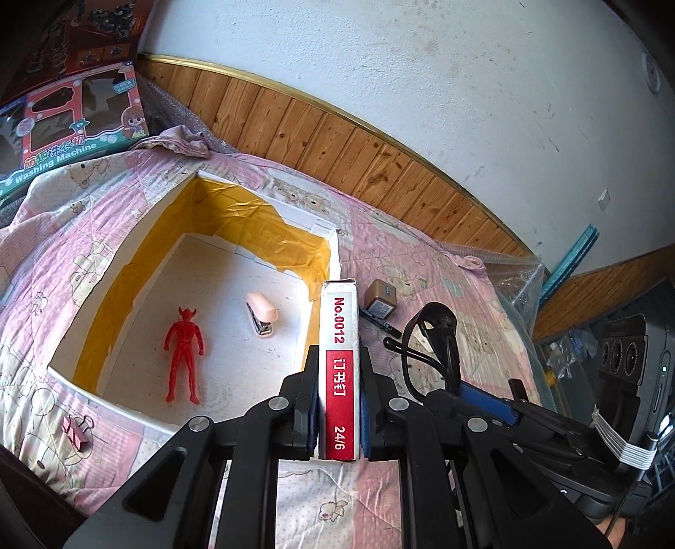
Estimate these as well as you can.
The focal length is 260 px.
[request] In a Ken Burns effect going from the pink stapler located at <263, 313> to the black marker located at <387, 327>, does the view drift right or left?
[reply] right
[request] Of the pink stapler located at <263, 313> and the black marker located at <387, 327>, how many sit further left in the photo than the black marker located at <387, 327>: one or none?
[reply] one
